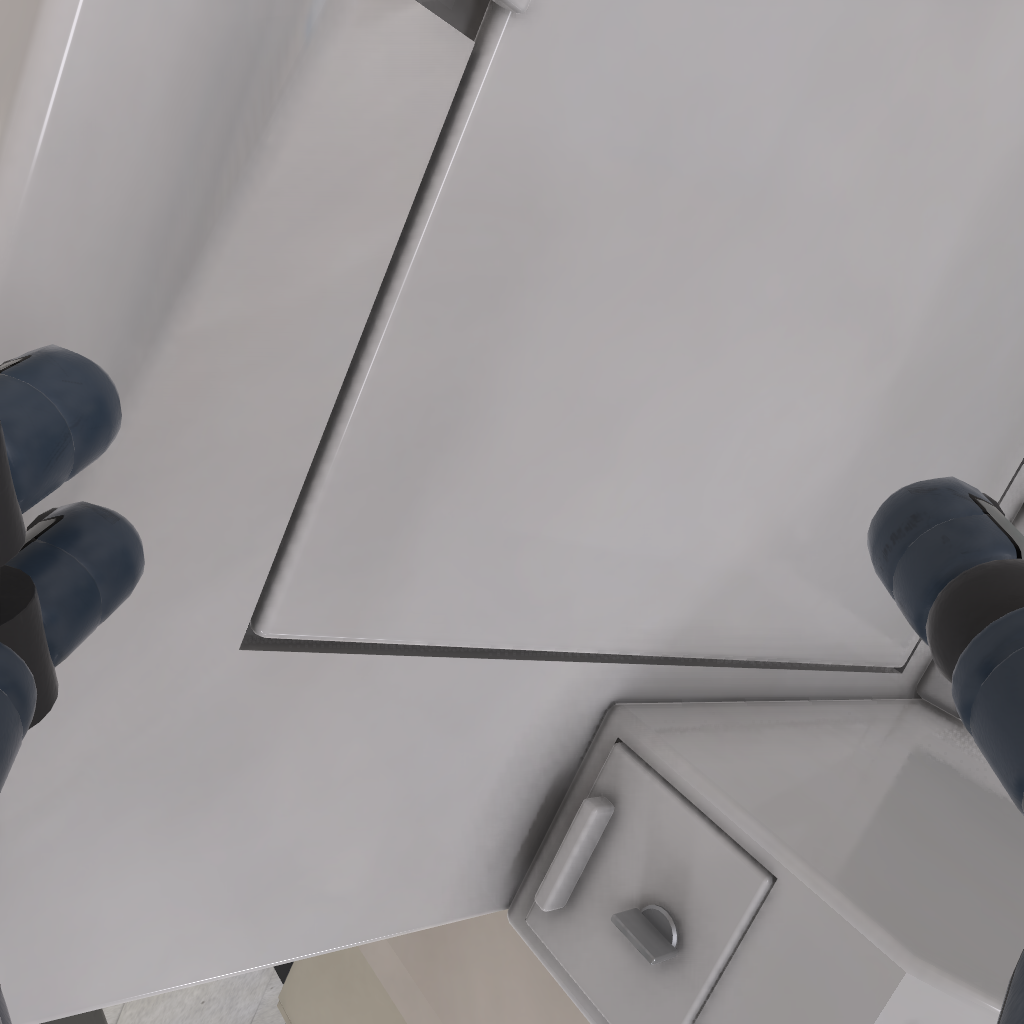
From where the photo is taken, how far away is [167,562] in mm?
217

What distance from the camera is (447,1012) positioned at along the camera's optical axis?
51.70 inches

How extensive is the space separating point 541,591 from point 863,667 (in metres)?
0.308

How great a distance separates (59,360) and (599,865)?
302 mm

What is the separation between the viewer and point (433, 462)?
25.3 centimetres

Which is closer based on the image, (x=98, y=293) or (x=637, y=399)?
(x=98, y=293)

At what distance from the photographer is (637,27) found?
230mm

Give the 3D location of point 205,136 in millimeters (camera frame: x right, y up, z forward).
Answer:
(-61, 75, 180)

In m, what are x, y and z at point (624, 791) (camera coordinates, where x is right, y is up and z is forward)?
(0.044, -0.109, 0.350)

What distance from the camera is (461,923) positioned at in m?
1.319

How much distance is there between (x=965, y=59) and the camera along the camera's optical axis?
0.321 meters

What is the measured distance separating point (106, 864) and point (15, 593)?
6.75 inches

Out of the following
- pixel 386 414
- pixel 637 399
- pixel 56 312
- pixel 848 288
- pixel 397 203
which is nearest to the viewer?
pixel 56 312

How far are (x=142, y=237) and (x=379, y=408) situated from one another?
72mm

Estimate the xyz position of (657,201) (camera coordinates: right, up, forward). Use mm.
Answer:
(42, 90, 261)

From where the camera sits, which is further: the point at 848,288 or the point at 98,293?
the point at 848,288

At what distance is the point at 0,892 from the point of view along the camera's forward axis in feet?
0.752

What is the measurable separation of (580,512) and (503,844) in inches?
5.97

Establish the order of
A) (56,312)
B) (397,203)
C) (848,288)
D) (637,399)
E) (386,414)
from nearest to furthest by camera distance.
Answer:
(56,312) → (397,203) → (386,414) → (637,399) → (848,288)

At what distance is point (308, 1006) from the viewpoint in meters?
1.620

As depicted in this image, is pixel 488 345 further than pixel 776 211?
No

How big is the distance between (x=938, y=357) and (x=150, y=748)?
359mm

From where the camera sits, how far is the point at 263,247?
197 millimetres
